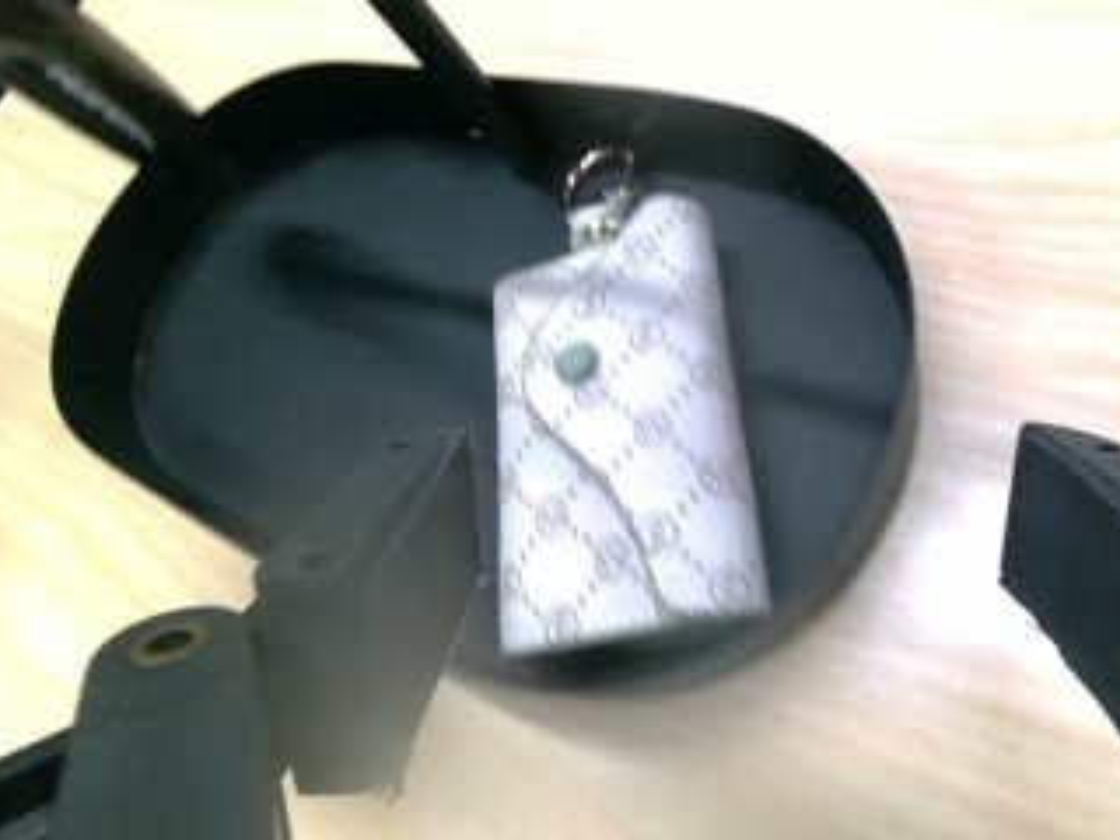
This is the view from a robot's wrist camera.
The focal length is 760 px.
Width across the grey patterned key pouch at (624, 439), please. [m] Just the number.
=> 0.059
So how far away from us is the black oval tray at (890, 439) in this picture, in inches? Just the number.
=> 5.8
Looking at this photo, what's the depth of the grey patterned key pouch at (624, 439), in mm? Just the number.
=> 168
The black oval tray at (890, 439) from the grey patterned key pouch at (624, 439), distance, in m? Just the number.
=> 0.056
